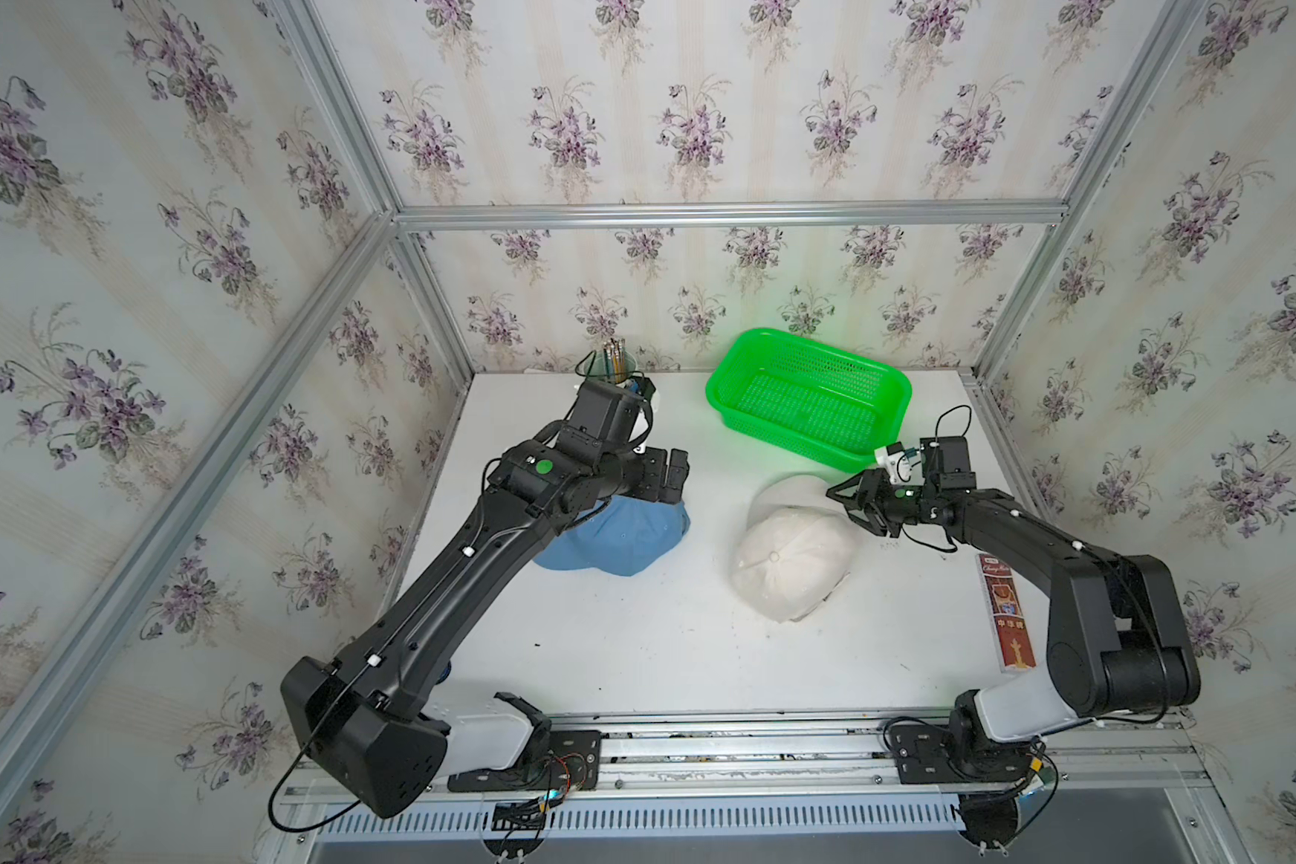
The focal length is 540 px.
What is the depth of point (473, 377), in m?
1.214
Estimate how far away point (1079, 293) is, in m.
0.990
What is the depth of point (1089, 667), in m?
0.446
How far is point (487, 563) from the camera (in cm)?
44.5
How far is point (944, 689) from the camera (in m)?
0.810
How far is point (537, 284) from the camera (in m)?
1.104
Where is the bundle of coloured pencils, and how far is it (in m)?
(614, 351), 1.022 m
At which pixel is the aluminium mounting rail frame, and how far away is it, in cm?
(677, 788), 73.1 cm
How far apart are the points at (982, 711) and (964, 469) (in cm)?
29.5
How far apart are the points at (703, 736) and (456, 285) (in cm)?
93.5
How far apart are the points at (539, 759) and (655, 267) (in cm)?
83.9
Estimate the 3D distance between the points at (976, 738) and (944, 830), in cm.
15.4
